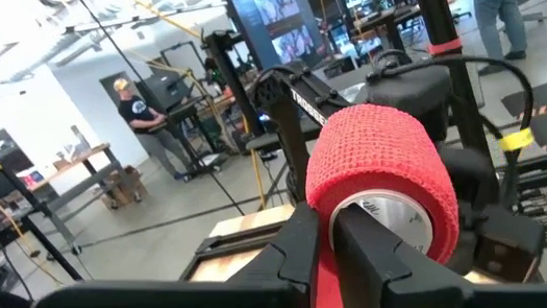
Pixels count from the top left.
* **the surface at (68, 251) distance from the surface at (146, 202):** 107cm
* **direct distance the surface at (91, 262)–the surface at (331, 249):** 426cm
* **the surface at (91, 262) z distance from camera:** 372cm
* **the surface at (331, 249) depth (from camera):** 10cm
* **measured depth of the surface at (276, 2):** 121cm
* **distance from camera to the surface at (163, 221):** 381cm
